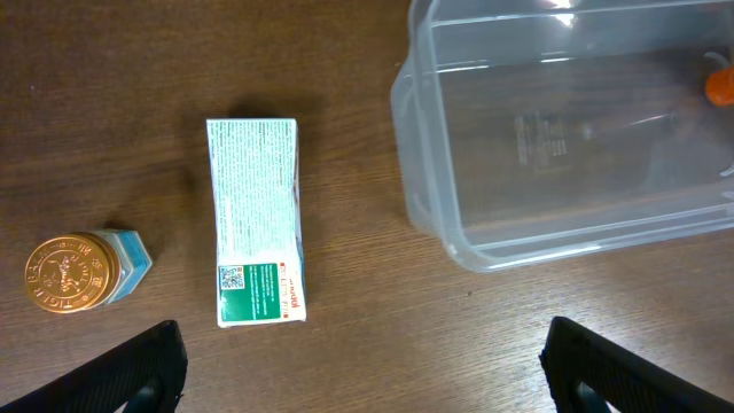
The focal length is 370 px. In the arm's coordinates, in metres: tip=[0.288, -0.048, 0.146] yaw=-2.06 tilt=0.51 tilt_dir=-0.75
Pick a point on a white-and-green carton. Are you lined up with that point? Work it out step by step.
White-and-green carton: pixel (254, 143)
Spot straight below the gripper: (332, 265)
Gap right in the picture ≈ -0.048 m
Gap up in the picture ≈ 0.073 m
Picture right, in the arm's axes = (cos(yaw), sin(yaw)) = (cos(-2.06), sin(-2.06)) = (-0.470, -0.883)
Picture up, in the arm's axes = (-sin(yaw), cos(yaw)) = (0.883, -0.470)
Move = gap right * picture right + gap up * picture up = -0.048 * (-0.470, -0.883) + 0.073 * (0.883, -0.470) = (0.087, 0.008) m
Goal = tip + move = (0.288, -0.048) + (0.087, 0.008) = (0.375, -0.040) m
Distance to move = sqrt(0.087^2 + 0.008^2) = 0.087 m
Lined up (within 0.02 m)? 0.087 >= 0.02, so no
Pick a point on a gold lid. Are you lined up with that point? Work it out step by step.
Gold lid: pixel (70, 267)
Spot straight below the gripper: (332, 265)
Gap right in the picture ≈ -0.130 m
Gap up in the picture ≈ 0.006 m
Picture right, in the arm's axes = (cos(yaw), sin(yaw)) = (cos(-2.06), sin(-2.06)) = (-0.470, -0.883)
Picture up, in the arm's axes = (-sin(yaw), cos(yaw)) = (0.883, -0.470)
Move = gap right * picture right + gap up * picture up = -0.130 * (-0.470, -0.883) + 0.006 * (0.883, -0.470) = (0.066, 0.112) m
Goal = tip + move = (0.288, -0.048) + (0.066, 0.112) = (0.354, 0.064) m
Distance to move = sqrt(0.066^2 + 0.112^2) = 0.130 m
Lined up (within 0.02 m)? 0.130 >= 0.02, so no
